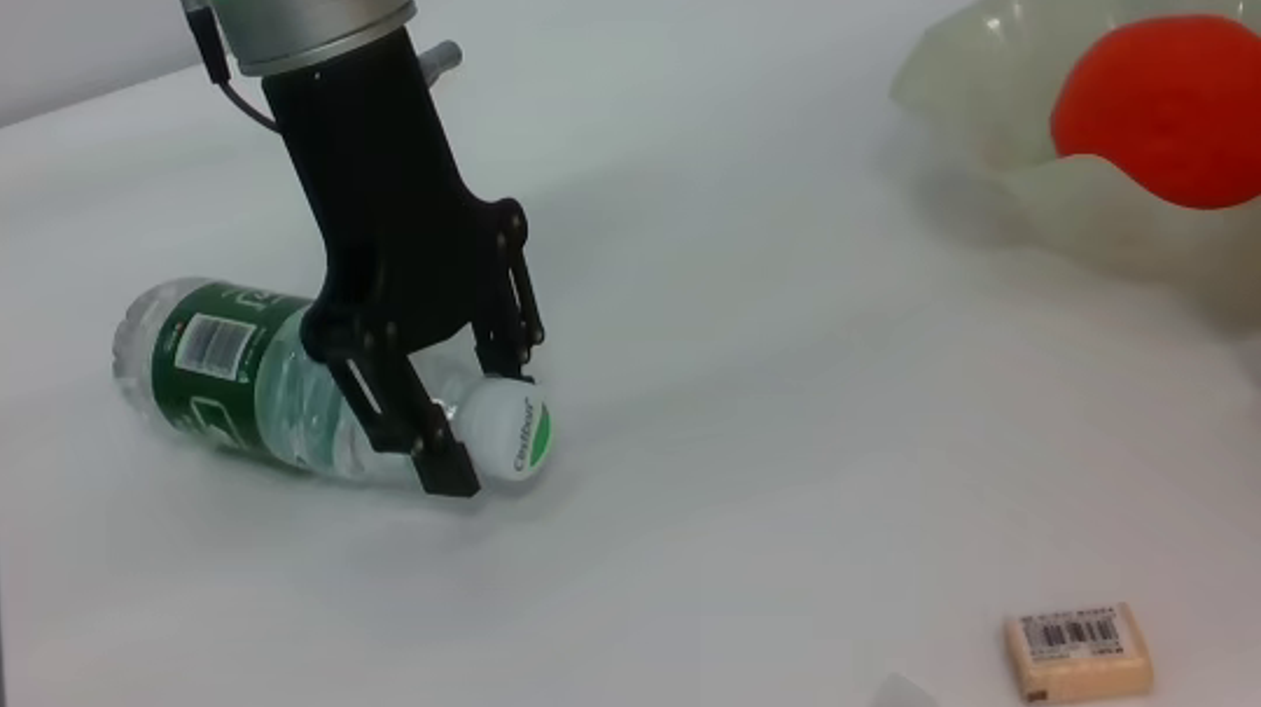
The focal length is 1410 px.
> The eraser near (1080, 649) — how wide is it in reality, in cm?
About 2.3cm
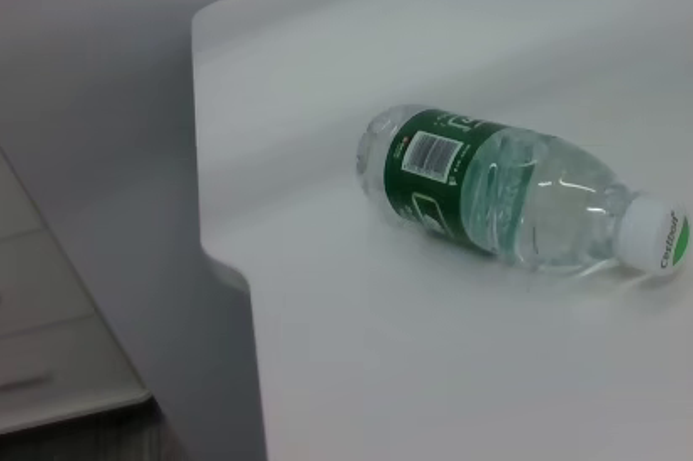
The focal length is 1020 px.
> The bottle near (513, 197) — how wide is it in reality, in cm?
About 6.2cm
